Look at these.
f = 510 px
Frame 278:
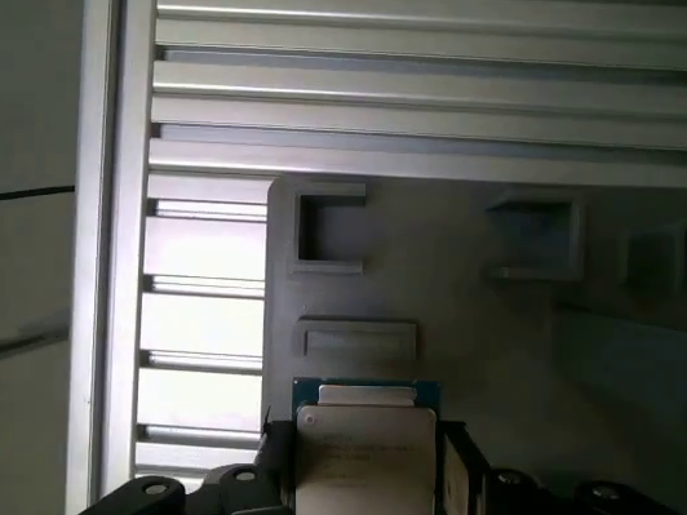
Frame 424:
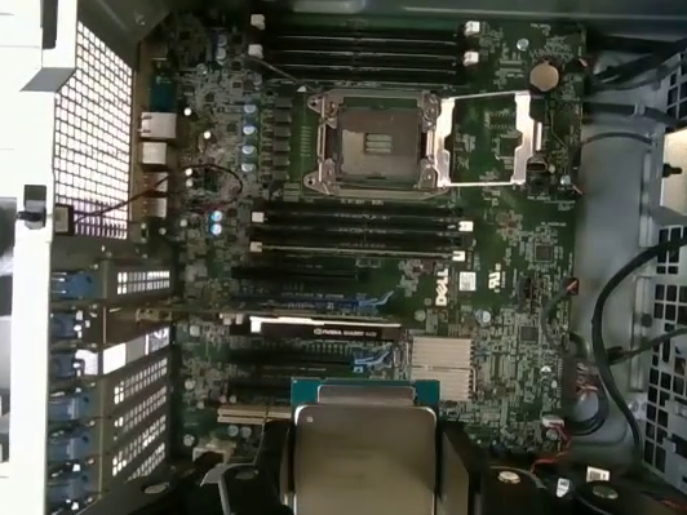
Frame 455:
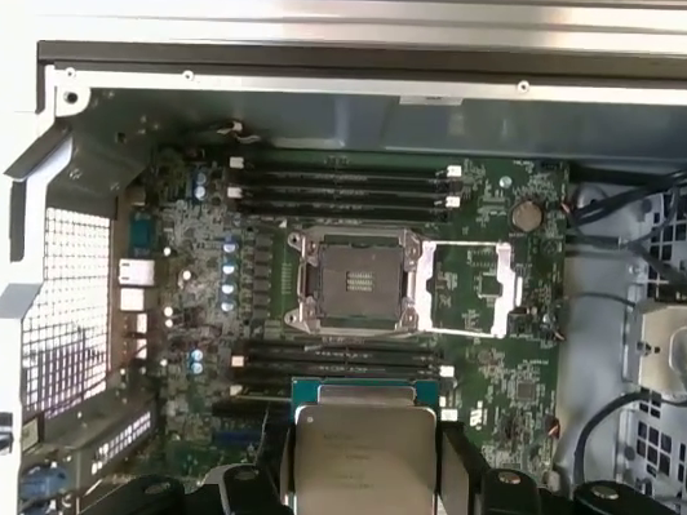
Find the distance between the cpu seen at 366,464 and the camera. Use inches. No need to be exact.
6
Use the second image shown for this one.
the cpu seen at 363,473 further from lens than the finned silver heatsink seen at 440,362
no
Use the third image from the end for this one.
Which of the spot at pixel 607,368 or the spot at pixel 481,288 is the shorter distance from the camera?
spot at pixel 607,368
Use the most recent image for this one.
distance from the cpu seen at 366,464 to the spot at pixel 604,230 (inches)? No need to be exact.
12
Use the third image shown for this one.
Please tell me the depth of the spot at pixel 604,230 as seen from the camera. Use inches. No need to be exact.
15
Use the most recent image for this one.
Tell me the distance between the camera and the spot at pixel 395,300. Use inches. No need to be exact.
14
